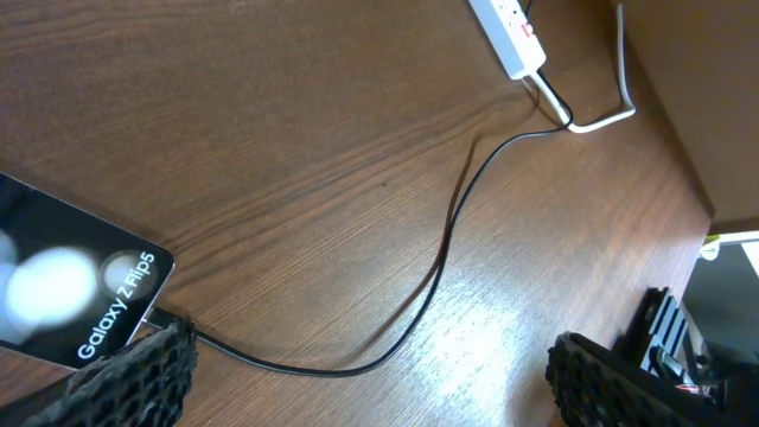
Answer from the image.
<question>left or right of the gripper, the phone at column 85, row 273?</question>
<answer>Left.</answer>
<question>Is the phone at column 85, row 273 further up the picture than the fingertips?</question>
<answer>Yes.</answer>
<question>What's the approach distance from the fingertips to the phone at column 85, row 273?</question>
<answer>0.094 metres.</answer>
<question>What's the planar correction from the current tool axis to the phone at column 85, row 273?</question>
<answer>Left 0.153 metres, down 0.043 metres.</answer>
